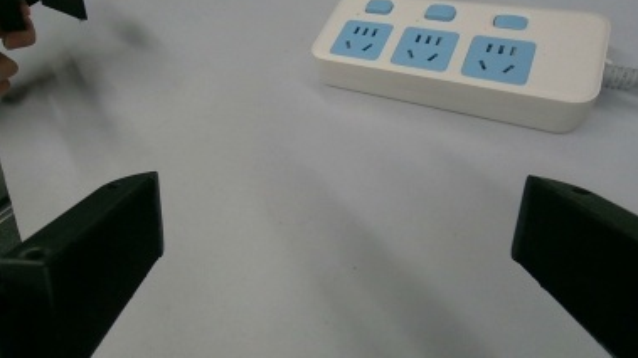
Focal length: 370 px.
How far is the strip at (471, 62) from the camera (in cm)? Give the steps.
True size ≈ 16.5 cm
Edges: (312, 48), (605, 75)
Size in the image = √((605 - 312)² + (75 - 48)²) = 294 px
Distance = focal length × true size / size in the image = 370 × 16.5 / 294 = 20.8 cm
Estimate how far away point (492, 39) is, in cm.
21.7
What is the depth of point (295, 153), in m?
0.245
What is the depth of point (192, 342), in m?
0.198
